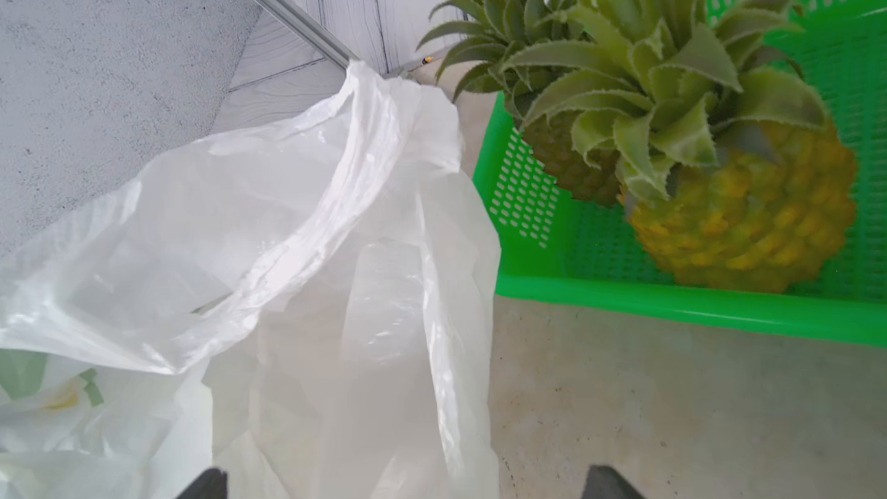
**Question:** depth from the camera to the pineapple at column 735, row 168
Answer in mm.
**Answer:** 180 millimeters

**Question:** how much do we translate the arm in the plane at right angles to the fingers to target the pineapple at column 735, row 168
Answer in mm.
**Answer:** right: 140 millimeters, up: 34 millimeters

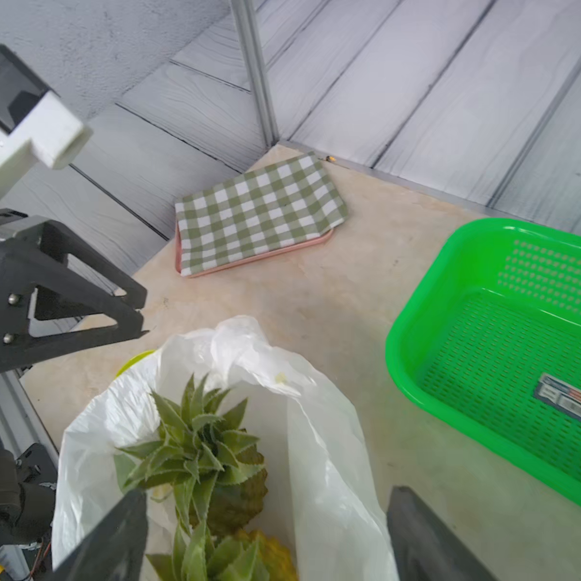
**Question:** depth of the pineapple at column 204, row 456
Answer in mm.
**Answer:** 255 millimeters

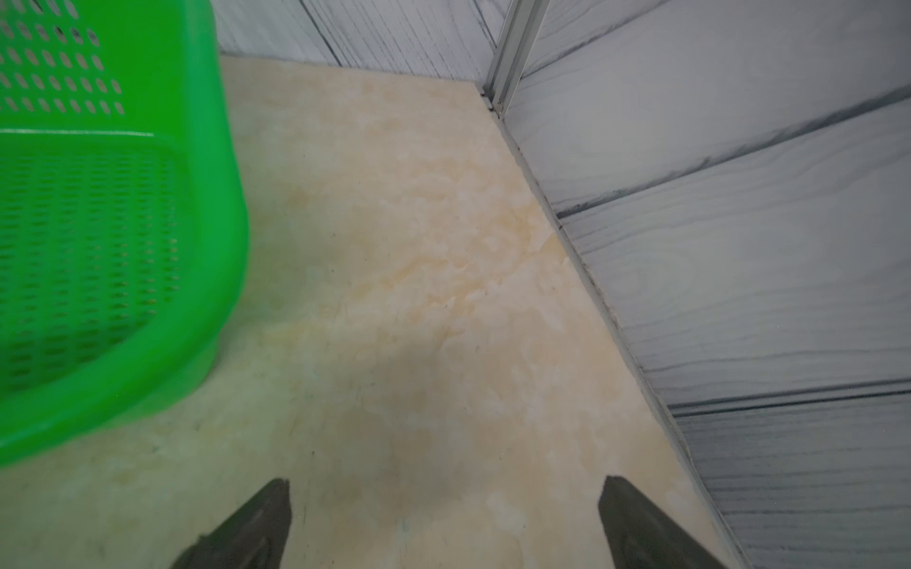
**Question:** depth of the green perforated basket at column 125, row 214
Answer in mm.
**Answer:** 193 millimeters

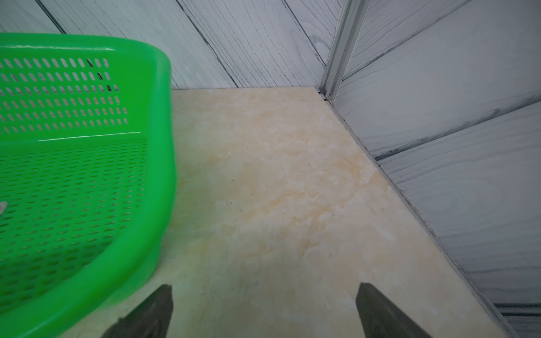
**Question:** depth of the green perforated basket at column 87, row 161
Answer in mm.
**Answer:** 213 millimeters

